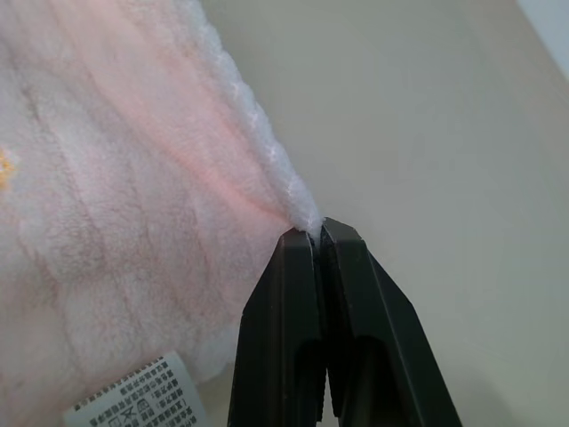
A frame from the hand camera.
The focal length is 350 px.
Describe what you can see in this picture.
My black gripper is pinching the edge of a fluffy pale pink cloth with a printed white label, above a plain beige surface.
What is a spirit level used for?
It is used to check whether a surface is perfectly horizontal or vertical.
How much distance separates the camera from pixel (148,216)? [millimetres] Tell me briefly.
Around 93mm.
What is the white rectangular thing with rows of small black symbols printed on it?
It is a care label.
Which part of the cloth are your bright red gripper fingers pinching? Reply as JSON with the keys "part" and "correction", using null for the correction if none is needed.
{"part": "the edge", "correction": "The gripper fingers are black, not bright red."}
